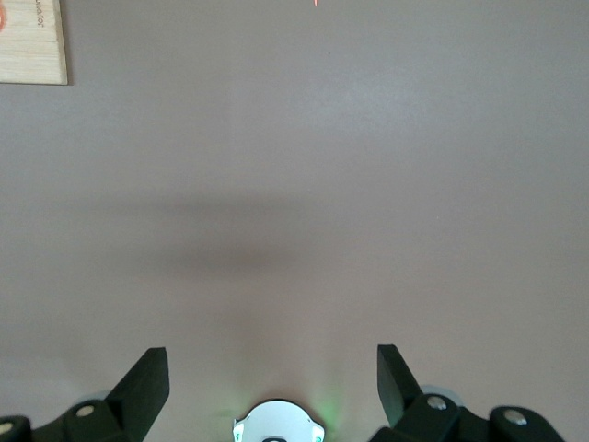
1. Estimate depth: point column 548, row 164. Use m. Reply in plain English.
Point column 548, row 164 sits about 0.604 m away.
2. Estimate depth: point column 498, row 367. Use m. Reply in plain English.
Point column 498, row 367 sits about 0.695 m away.
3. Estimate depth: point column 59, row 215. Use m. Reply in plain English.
Point column 59, row 215 sits about 0.661 m away.
